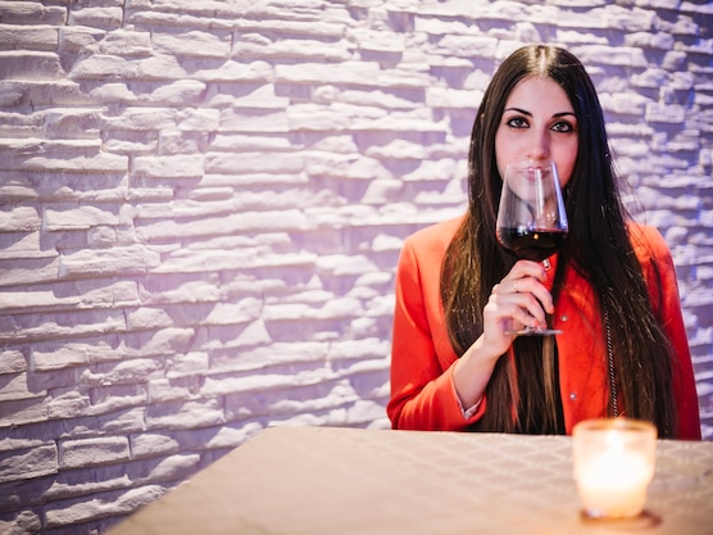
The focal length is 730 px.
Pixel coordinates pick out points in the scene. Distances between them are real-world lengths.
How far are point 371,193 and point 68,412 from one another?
44.9 inches

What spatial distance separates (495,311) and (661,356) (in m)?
0.51

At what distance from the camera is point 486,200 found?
1724 millimetres

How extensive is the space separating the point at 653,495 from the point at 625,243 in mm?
1032

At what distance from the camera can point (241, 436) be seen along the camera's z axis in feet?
7.46

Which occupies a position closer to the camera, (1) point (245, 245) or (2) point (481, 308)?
(2) point (481, 308)

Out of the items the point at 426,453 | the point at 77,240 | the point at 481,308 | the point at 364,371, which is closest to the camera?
the point at 426,453

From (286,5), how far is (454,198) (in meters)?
0.86

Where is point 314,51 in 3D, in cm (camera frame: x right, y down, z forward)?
(-13, -69, 234)

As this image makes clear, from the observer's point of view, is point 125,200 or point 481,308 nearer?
point 481,308

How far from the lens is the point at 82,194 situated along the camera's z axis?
204 centimetres

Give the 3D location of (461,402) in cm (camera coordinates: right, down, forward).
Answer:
(22, 28, 151)

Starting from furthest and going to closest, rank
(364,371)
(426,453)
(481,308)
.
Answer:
(364,371) > (481,308) > (426,453)

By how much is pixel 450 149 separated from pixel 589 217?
36.5 inches

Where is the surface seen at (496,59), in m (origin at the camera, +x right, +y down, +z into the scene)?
(0.51, -0.75, 2.65)

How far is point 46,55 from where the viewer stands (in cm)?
200

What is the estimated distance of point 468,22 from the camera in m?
2.61

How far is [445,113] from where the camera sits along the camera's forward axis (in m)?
2.57

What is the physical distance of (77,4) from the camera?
2038 mm

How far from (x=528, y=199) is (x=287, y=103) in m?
1.20

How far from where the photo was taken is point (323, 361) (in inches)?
93.8

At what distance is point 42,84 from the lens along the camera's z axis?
1.99 metres

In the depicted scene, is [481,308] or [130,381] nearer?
[481,308]
